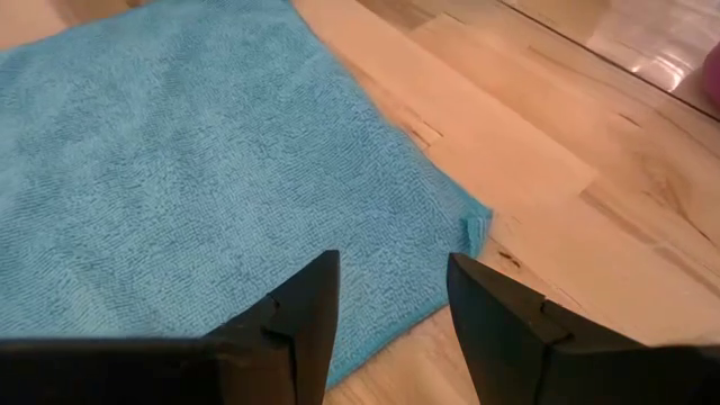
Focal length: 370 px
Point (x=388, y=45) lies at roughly 24 cm from the camera.
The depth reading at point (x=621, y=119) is 20 cm.
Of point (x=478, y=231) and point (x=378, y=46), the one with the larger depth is point (x=378, y=46).
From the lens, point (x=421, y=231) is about 17 cm away.
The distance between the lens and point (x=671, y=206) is 18 cm.
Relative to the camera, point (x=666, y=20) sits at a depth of 25 cm.
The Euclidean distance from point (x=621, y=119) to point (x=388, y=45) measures 15 cm.
